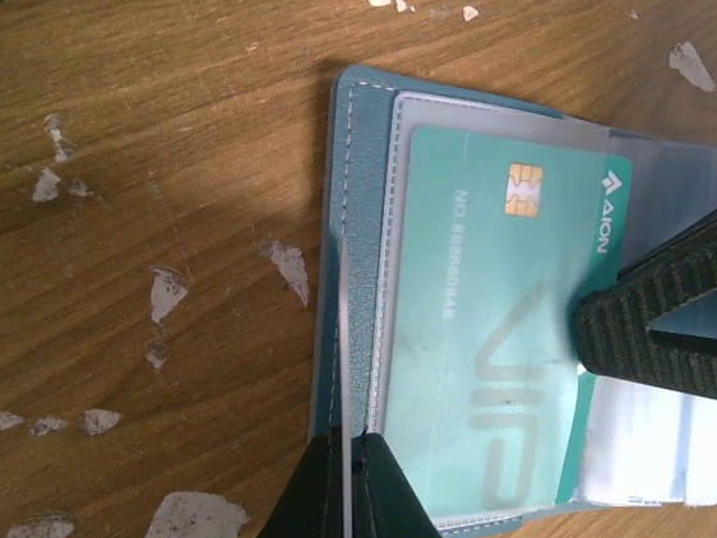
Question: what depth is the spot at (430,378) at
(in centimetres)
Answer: approx. 10.9 cm

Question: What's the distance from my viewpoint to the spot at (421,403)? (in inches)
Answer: approx. 4.3 in

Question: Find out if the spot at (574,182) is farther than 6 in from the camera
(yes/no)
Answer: no

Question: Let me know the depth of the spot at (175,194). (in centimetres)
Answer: approx. 9.1 cm

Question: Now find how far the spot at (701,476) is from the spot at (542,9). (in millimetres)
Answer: approx. 132 mm

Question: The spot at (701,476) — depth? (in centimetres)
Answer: approx. 13.8 cm

